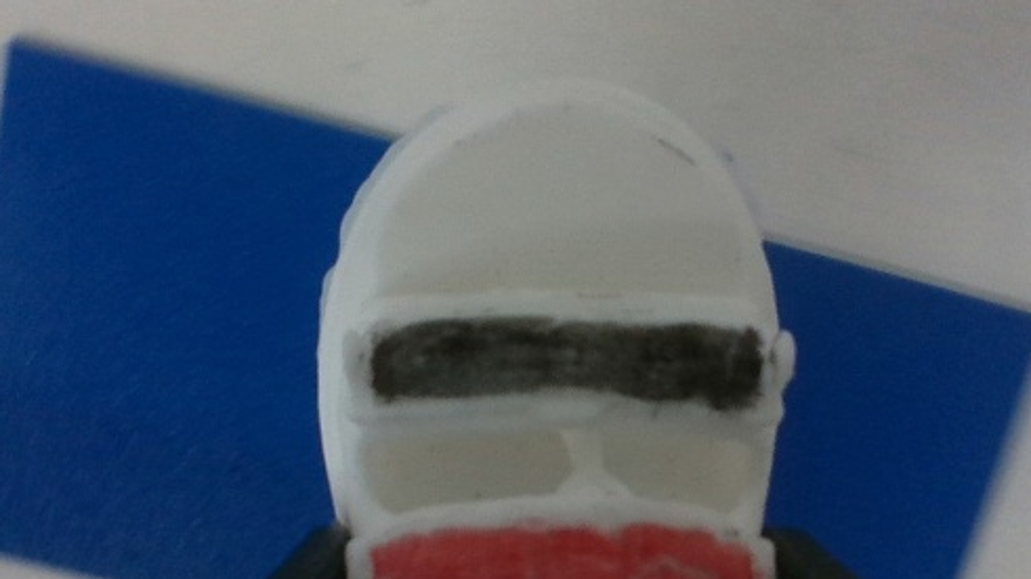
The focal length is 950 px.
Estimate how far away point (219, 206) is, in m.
0.173
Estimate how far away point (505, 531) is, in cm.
9.0
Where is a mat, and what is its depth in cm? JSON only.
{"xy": [139, 340], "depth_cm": 17.6}
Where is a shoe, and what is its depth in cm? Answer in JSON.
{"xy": [546, 401], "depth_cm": 9.5}
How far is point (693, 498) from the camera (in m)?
0.099
